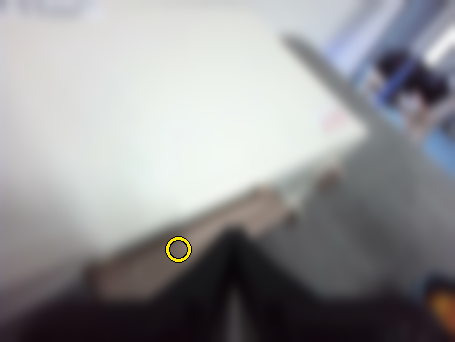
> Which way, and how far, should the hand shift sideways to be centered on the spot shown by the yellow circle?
In the left-right direction, the spot shown by the yellow circle is displaced from the claw by 3.2 cm left.
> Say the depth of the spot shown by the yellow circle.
In camera coordinates, the spot shown by the yellow circle has a depth of 18.3 cm.
